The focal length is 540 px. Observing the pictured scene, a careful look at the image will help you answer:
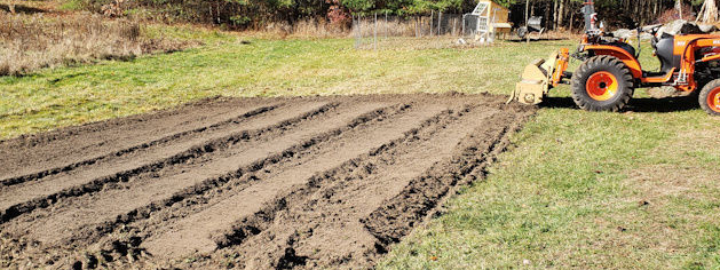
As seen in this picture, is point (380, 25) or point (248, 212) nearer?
point (248, 212)

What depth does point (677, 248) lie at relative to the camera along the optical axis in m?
3.79

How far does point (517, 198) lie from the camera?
4779mm

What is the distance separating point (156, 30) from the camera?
70.5ft

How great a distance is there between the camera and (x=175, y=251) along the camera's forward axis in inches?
151

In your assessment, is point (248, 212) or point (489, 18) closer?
point (248, 212)

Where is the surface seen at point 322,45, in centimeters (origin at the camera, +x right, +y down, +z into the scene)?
(-146, -346, 2074)

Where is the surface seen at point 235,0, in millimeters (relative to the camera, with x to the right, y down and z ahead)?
(-6150, -6621, 26352)

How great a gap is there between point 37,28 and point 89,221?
42.4 ft

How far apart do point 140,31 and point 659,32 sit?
1603 cm

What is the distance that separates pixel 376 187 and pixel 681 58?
16.6 ft

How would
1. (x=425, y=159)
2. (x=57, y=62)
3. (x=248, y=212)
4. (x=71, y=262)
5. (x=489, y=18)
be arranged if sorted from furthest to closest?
1. (x=489, y=18)
2. (x=57, y=62)
3. (x=425, y=159)
4. (x=248, y=212)
5. (x=71, y=262)

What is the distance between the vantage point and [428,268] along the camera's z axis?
11.8 feet

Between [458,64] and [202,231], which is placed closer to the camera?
[202,231]

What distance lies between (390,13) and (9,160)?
24.3 m

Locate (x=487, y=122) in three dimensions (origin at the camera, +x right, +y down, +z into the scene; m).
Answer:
(1.77, -0.17, 7.59)

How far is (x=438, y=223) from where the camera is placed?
14.0 ft

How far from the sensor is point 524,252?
3779 millimetres

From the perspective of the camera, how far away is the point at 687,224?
4157mm

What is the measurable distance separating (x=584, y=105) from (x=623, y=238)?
4.35 metres

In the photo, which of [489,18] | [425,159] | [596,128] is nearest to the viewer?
[425,159]

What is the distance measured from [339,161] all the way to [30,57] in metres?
10.4

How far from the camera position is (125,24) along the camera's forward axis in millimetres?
17350
